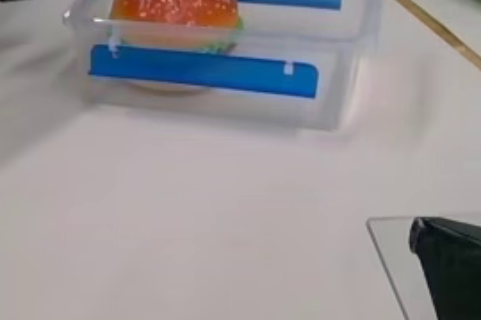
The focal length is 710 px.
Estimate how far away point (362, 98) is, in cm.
47.7
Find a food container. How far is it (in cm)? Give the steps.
Pixel: (282, 70)
Endpoints: (75, 39), (368, 47)
Apparent size = √((368 − 75)² + (47 − 39)²) = 293 px
True size ≈ 18.2 cm
Depth = focal length × true size ÷ apparent size = 710 × 18.2 ÷ 293 = 44.1 cm
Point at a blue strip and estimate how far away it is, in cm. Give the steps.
Pixel: (130, 63)
Endpoints: (92, 58), (317, 81)
Apparent size = √((317 − 92)² + (81 − 58)²) = 226 px
True size ≈ 14.2 cm
Depth = focal length × true size ÷ apparent size = 710 × 14.2 ÷ 226 = 44.6 cm
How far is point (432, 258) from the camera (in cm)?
9.6
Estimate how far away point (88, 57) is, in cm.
45.8
